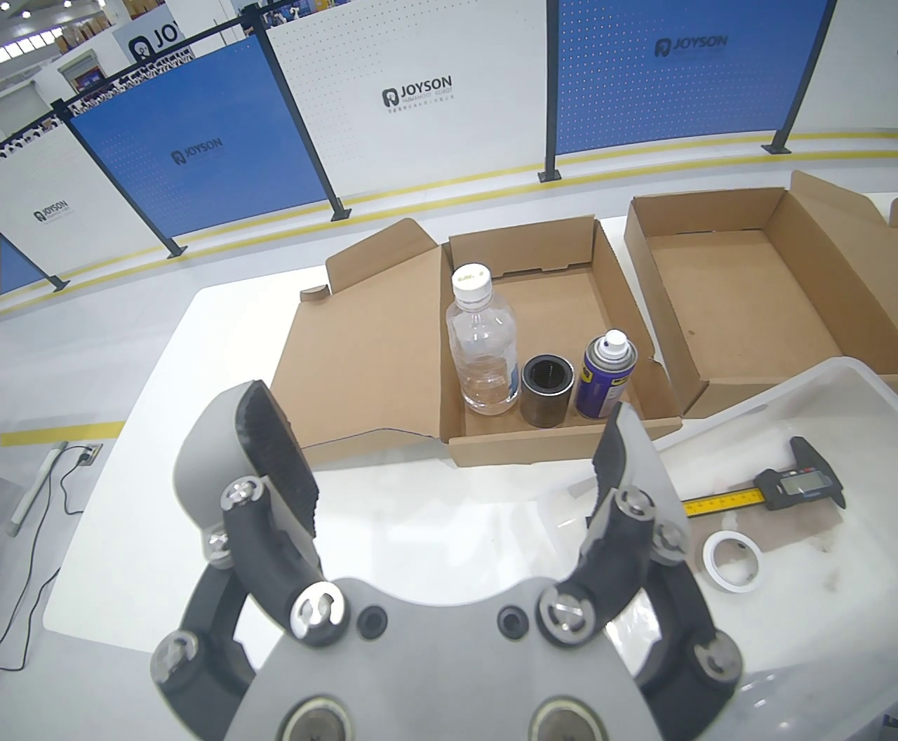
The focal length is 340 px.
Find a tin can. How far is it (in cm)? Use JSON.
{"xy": [609, 358], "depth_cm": 29.0}
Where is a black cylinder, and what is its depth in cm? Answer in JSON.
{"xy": [547, 379], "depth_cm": 34.1}
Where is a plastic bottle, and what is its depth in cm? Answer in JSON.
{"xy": [481, 320], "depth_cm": 29.5}
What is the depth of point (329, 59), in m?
1.715
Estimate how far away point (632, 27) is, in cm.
154.9
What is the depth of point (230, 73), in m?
1.750
